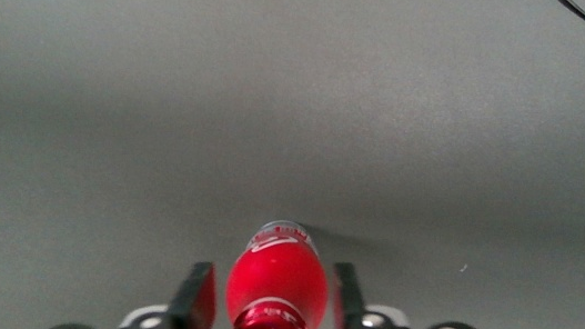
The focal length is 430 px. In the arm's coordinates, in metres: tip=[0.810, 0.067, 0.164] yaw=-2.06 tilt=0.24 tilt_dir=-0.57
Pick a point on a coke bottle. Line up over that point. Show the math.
Coke bottle: at (275, 290)
Where the gripper would land: (272, 265)
Offset right in the image ≈ 0.002 m
Offset up in the image ≈ -0.007 m
Image right, in the arm's axes = (cos(yaw), sin(yaw)) = (cos(-2.06), sin(-2.06)) = (-0.470, -0.883)
Image up, in the arm's axes = (-sin(yaw), cos(yaw)) = (0.883, -0.470)
Move = offset right * image right + offset up * image up = 0.002 * (-0.470, -0.883) + (-0.007) * (0.883, -0.470) = (-0.007, 0.002) m
Target = tip + move = (0.810, 0.067) + (-0.007, 0.002) = (0.803, 0.069) m
Distance to move = sqrt((-0.007)^2 + 0.002^2) = 0.007 m
Lined up already (within 0.02 m)? 0.007 < 0.02, so yes
